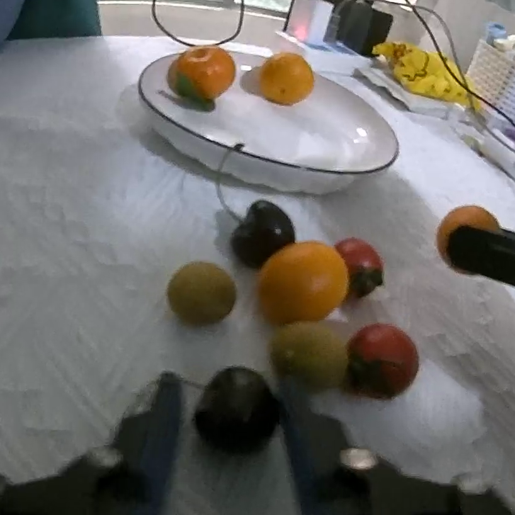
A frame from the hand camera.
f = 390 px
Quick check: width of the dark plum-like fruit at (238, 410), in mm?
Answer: 25 mm
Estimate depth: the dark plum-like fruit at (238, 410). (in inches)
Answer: 4.3 in
